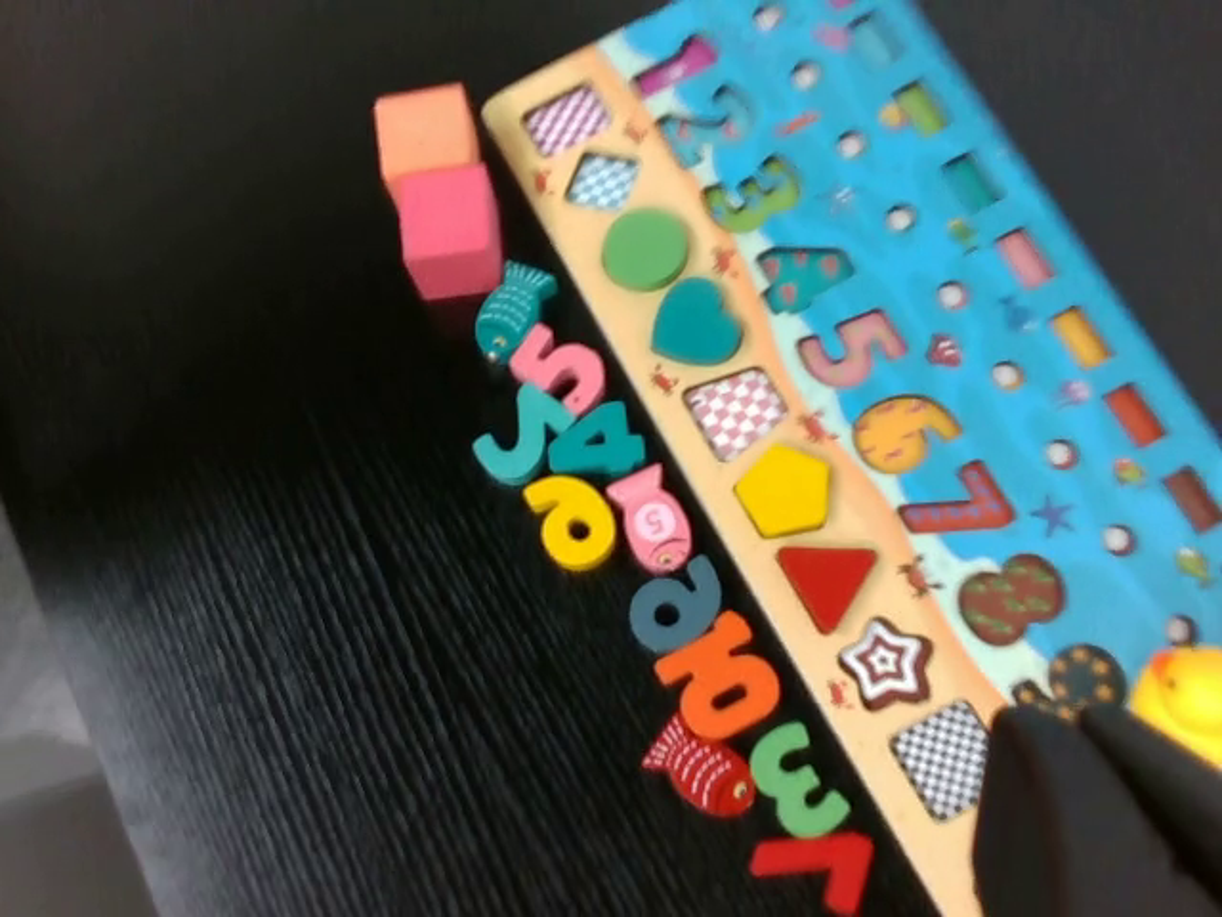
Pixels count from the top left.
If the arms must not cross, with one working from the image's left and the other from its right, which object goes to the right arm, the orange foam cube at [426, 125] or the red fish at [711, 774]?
The red fish
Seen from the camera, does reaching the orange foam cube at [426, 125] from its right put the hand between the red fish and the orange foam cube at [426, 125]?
Yes
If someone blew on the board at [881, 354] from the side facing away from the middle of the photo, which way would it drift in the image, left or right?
Left
